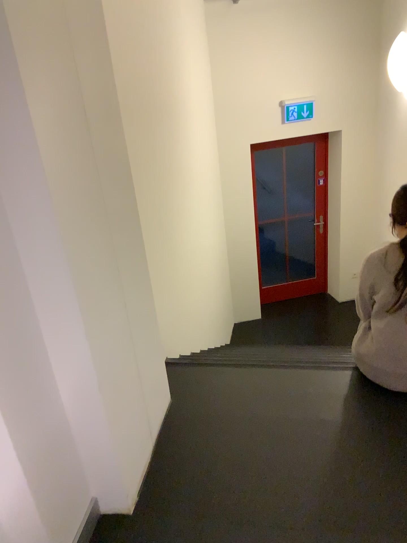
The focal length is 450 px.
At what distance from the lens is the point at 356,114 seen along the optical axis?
468 centimetres

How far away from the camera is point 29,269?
1199mm

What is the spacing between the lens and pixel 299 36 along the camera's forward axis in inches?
173

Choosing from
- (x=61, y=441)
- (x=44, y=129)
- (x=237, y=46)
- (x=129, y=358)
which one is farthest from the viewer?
(x=237, y=46)

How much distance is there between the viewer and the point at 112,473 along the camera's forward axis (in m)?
1.47

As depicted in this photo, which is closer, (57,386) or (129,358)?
(57,386)

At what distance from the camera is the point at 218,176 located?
462cm

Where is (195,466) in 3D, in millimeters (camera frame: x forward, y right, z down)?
(1678, -28, 749)

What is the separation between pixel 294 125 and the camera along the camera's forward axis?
15.4 ft

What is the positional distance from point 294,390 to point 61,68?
5.20 feet

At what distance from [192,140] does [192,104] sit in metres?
0.31

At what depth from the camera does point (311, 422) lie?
183 cm

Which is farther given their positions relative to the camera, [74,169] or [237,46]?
[237,46]

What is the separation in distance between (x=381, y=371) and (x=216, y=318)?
240 centimetres

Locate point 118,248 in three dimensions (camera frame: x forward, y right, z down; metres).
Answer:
(1.50, -0.28, -0.06)

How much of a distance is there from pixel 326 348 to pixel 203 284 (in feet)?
5.39

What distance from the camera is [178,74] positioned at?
311 cm

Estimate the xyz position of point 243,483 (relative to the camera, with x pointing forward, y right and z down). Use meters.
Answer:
(1.60, 0.15, 0.77)

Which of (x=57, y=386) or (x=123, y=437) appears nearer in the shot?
(x=57, y=386)

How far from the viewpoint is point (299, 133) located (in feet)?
15.7

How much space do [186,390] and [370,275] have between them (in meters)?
0.97

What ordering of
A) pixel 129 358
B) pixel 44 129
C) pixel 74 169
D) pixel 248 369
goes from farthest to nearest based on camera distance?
pixel 248 369, pixel 129 358, pixel 74 169, pixel 44 129

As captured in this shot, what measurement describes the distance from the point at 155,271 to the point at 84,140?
1233 millimetres
